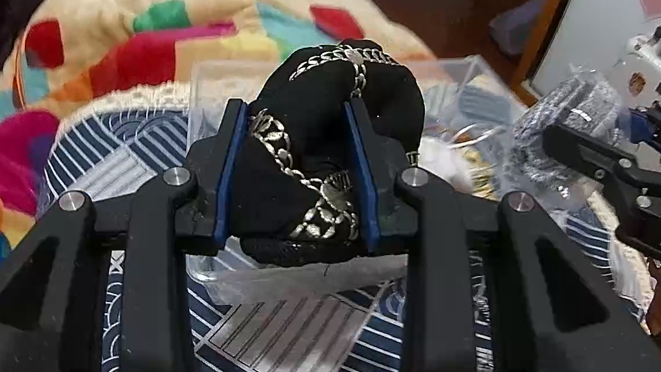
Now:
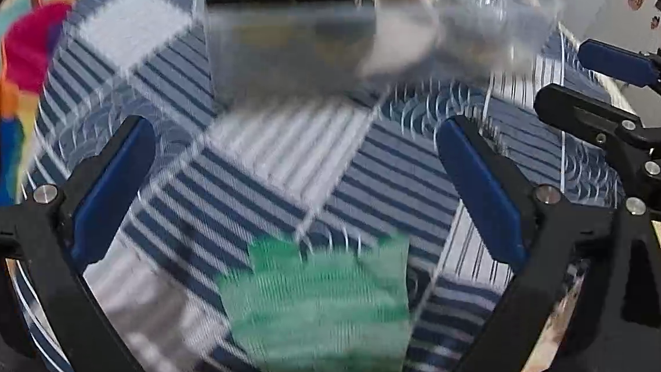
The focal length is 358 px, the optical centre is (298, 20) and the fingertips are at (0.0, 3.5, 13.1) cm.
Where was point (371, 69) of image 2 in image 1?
[371, 276]
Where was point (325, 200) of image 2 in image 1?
out of view
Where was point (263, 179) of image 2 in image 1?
out of view
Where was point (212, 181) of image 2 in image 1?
out of view
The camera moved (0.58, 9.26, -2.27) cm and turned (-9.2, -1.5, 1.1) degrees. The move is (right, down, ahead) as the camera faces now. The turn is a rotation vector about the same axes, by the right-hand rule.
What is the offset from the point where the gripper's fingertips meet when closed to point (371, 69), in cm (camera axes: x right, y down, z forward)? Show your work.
Same point in image 1: (371, 276)
Lens distortion: too large to triangulate
Depth ≈ 21.7 cm
Right of the camera ≈ 4.5 cm
Down from the camera ≈ 3.1 cm
Offset = (right, down, depth) - fingertips = (4.5, 3.1, 21.7) - (0.0, 3.5, 13.1) = (4.5, -0.4, 8.6) cm
Would closing now pinch that exact spot? no
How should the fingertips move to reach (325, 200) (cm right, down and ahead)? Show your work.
Same point in image 1: out of view, so can't triangulate
Depth ≈ 16.9 cm
Right of the camera ≈ 1.4 cm
Down from the camera ≈ 9.4 cm
Offset = (right, down, depth) - fingertips = (1.4, 9.4, 16.9) - (0.0, 3.5, 13.1) = (1.4, 5.9, 3.8) cm
Would closing now pinch that exact spot? no
